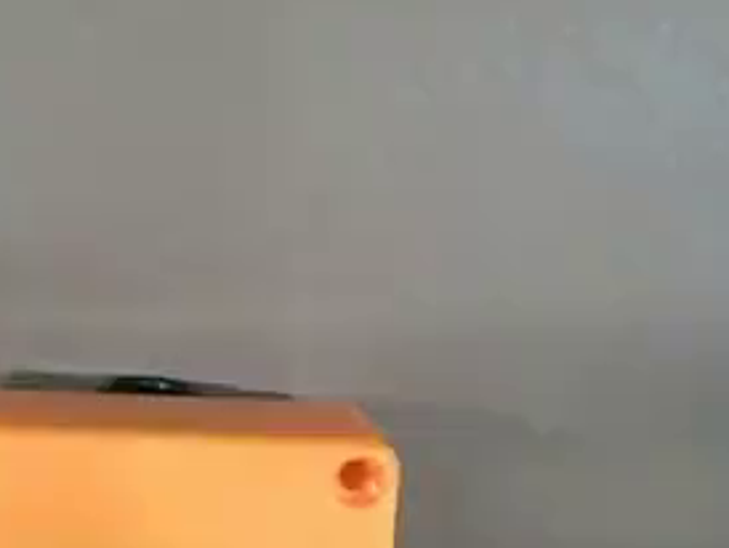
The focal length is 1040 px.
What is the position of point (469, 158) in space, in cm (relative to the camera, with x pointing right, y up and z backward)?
(2.3, 2.6, -25.0)

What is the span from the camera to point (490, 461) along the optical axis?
255 millimetres

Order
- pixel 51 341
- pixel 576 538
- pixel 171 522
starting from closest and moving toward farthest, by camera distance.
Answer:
pixel 171 522, pixel 51 341, pixel 576 538

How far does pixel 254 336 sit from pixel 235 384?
0.012 m

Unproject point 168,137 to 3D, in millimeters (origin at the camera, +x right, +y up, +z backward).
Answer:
(-45, 31, -237)

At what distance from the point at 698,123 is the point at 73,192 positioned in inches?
5.73

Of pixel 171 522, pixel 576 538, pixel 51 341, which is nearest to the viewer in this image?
pixel 171 522

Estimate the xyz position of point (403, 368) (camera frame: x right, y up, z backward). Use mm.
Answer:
(9, -23, -250)

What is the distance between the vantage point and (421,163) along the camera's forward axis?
0.248 meters

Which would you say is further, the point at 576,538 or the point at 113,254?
the point at 576,538

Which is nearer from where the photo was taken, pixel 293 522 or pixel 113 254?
pixel 293 522

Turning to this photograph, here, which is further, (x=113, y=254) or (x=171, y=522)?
(x=113, y=254)

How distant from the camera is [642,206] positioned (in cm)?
25.8

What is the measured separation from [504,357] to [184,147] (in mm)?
90

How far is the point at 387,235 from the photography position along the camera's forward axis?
248mm

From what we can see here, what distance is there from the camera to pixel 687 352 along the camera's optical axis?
0.860 feet

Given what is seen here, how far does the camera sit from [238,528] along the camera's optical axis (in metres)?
0.162

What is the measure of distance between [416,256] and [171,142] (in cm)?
6.3

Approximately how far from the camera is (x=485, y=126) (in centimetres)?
25.0

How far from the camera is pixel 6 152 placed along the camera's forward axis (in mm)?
231

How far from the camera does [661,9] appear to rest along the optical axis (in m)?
0.255

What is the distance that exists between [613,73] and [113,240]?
0.121 metres

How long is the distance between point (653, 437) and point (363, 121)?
10.4 cm
